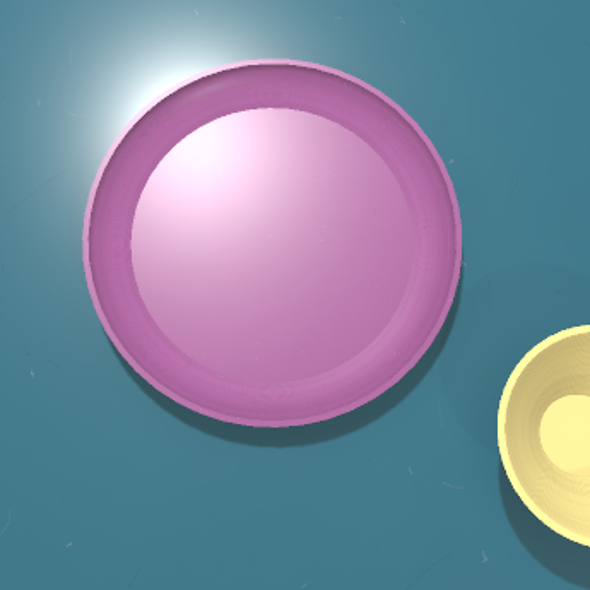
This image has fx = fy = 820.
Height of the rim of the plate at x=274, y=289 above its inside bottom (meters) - 0.017 meters
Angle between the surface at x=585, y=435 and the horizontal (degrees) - 0°
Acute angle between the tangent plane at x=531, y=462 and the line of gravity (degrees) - 38°
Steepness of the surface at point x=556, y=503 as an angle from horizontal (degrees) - 53°
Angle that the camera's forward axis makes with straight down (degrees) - 10°
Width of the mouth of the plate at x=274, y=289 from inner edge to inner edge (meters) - 0.229 meters
